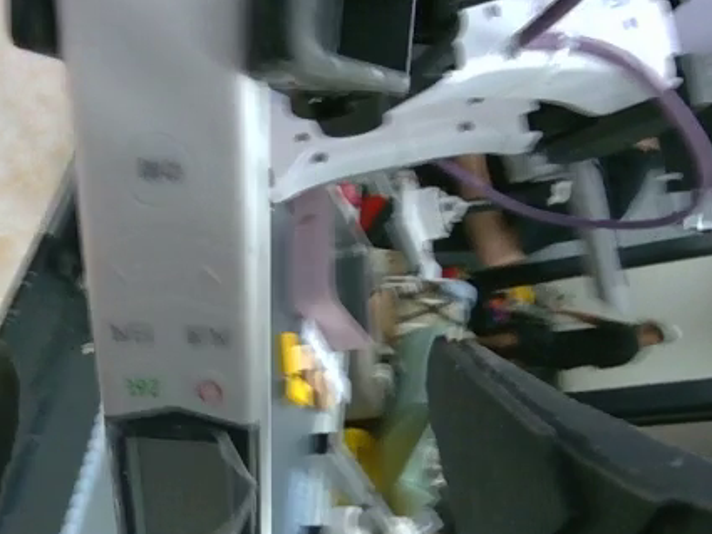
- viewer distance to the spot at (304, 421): 92.3 cm
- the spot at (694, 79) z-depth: 44.7 cm
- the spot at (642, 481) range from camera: 8.7 cm
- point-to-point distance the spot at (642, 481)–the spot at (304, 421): 85.9 cm
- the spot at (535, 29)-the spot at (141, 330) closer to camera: the spot at (141, 330)
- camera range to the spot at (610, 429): 10.8 cm
